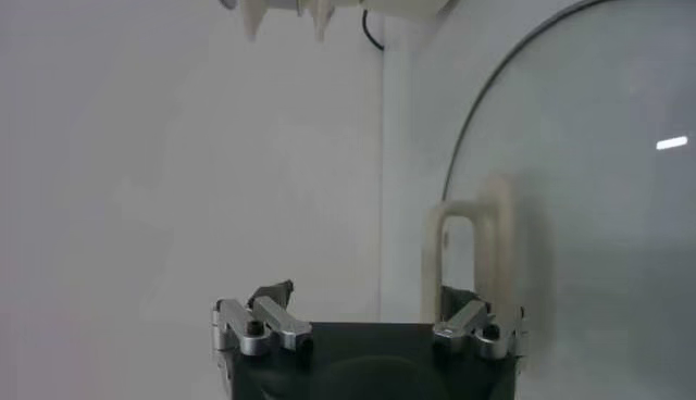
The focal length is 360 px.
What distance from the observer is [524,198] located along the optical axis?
0.23 m

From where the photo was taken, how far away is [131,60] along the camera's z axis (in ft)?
1.86

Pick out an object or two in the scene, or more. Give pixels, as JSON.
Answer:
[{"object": "handle", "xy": [432, 255]}]

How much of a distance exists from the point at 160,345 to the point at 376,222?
382 mm

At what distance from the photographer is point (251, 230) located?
1.862 ft

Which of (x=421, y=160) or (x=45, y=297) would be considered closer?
(x=421, y=160)

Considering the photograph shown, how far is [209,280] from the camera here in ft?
1.81

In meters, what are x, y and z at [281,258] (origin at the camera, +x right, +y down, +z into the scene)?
(-0.109, 0.090, 0.571)

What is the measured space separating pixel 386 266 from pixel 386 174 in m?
0.14

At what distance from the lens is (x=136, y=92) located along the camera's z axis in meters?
0.56

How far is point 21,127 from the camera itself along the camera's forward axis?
0.54 m

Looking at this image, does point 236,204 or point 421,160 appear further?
point 236,204

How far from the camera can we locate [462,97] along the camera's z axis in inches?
12.40

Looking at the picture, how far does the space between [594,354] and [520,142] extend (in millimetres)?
129

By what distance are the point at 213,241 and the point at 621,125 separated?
528mm

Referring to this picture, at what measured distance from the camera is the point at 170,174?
0.56 meters

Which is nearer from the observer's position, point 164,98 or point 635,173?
point 635,173

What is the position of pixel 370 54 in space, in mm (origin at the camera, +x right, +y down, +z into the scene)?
(36, -254, 620)
